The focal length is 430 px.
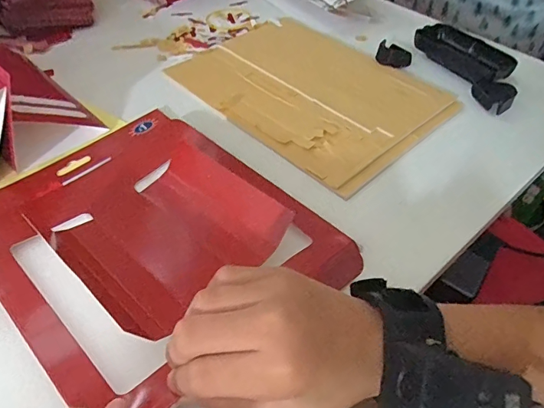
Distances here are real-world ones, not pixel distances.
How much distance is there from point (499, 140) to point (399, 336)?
0.262 m

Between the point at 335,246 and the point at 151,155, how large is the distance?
177 mm

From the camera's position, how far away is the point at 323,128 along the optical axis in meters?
0.399

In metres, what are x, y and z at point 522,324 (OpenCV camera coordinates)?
(0.145, 0.070, 0.249)

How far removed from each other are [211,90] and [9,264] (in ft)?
0.811

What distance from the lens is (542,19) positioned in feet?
3.813

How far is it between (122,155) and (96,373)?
0.198 metres

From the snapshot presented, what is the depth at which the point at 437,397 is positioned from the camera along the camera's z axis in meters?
0.214

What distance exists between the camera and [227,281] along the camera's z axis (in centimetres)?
20.9

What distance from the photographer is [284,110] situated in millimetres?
419

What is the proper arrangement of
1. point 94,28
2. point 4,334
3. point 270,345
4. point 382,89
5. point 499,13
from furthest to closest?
point 499,13 → point 94,28 → point 382,89 → point 4,334 → point 270,345

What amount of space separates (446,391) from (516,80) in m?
0.384

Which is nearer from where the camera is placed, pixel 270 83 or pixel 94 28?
pixel 270 83

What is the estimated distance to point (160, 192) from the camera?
337mm

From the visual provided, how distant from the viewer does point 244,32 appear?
532mm

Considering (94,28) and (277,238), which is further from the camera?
(94,28)

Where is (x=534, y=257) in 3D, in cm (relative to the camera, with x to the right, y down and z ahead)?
(39.0, 7.9, 63.7)

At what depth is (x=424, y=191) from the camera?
36.2 centimetres

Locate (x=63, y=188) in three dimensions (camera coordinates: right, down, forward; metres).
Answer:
(-0.170, -0.013, 0.349)

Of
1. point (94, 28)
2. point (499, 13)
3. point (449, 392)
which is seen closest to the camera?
point (449, 392)

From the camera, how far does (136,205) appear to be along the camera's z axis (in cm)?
33.1

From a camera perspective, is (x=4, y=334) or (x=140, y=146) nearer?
(x=4, y=334)

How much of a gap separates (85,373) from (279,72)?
0.343 metres
